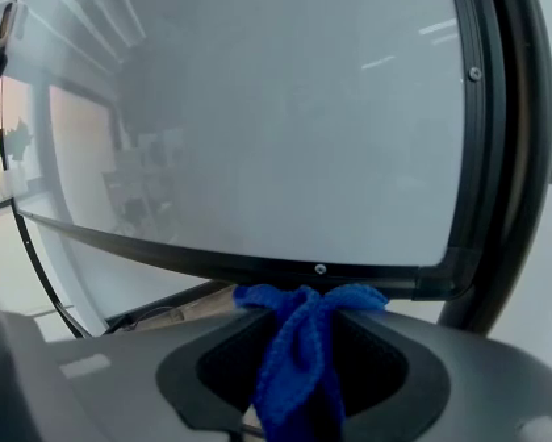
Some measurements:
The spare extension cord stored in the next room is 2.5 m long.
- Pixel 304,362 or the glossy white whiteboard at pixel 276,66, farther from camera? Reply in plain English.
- Pixel 304,362 is further.
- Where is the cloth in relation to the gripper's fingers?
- The cloth is between the gripper's two dark fingers.
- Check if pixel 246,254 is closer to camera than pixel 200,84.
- no
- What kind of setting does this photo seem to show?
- It looks like an indoor room, seen from close up to a shiny board with a black frame.
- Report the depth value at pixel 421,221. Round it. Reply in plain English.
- 7 cm from the camera.
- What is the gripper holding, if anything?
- A blue cloth
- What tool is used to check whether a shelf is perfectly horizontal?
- A spirit level
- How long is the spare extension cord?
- 2.5 m
